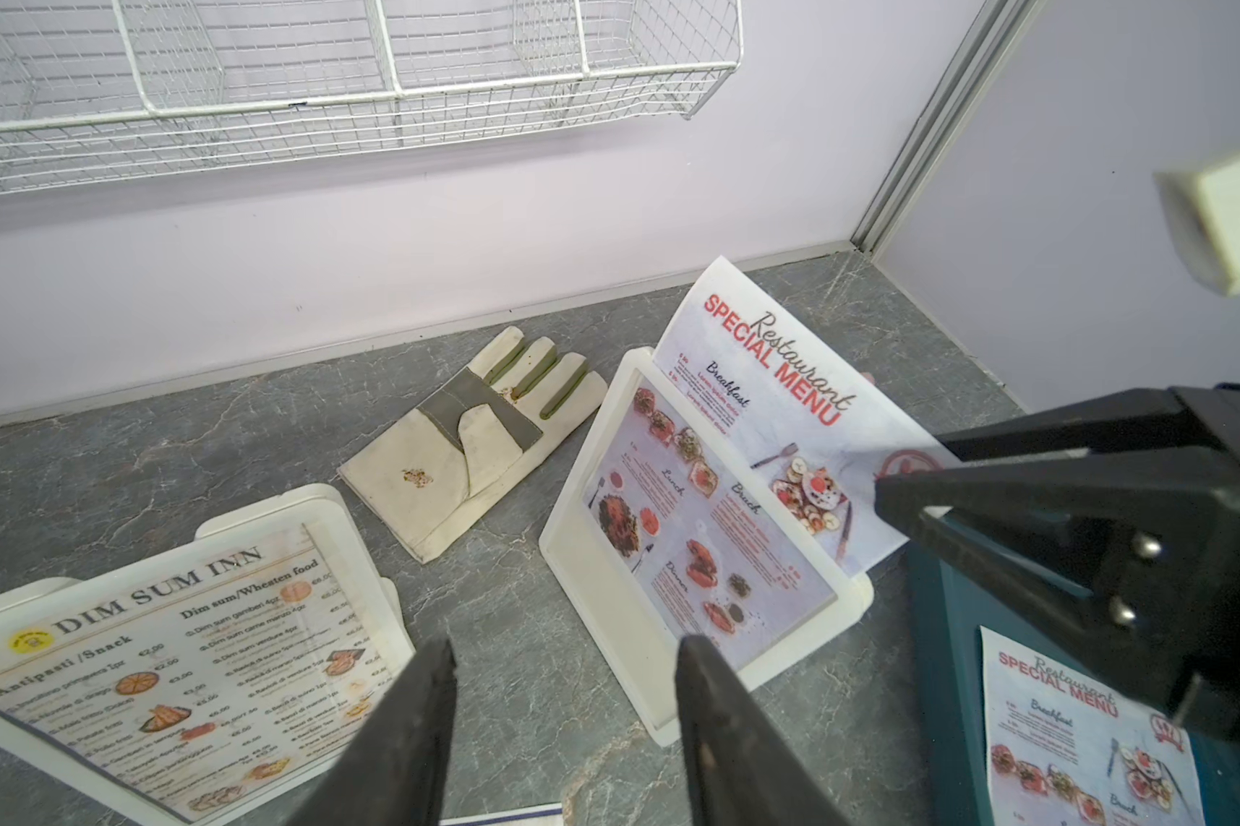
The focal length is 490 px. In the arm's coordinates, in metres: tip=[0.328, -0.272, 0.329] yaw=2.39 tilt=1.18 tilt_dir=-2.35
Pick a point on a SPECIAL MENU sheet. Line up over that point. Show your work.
SPECIAL MENU sheet: pixel (779, 384)
Going straight down, the gripper lands at: (527, 788)
Error right in the image: about 0.096 m
Error up in the image: about 0.112 m
Image right, in the arm's axes = (cos(yaw), sin(yaw)) = (cos(2.39), sin(2.39)) = (-0.731, 0.683)
Image up, in the arm's axes = (-sin(yaw), cos(yaw)) = (-0.683, -0.731)
Move = error right * image right + error up * image up = 0.096 * (-0.731, 0.683) + 0.112 * (-0.683, -0.731) = (-0.147, -0.016) m
Goal = tip + move = (0.328, -0.272) + (-0.147, -0.016) = (0.181, -0.288) m
Length of the move = sqrt((-0.147)^2 + (-0.016)^2) = 0.148 m
Lined up to begin with (within 0.02 m)? 0.148 >= 0.02, so no
